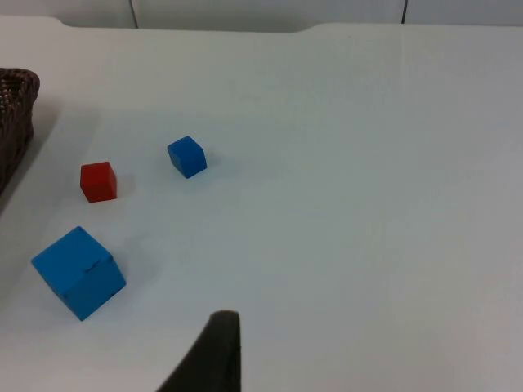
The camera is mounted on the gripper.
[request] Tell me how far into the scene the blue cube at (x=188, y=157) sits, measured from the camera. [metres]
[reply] I'd say 0.53 m.
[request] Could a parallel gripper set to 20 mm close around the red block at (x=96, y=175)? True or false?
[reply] false
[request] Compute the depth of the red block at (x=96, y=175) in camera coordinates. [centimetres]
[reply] It's 51 cm away.
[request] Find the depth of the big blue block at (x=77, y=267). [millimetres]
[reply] Around 413 mm.
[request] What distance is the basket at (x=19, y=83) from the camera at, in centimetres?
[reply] I'd say 57 cm.
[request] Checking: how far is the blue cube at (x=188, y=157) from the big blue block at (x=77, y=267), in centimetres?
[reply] I'd say 17 cm.
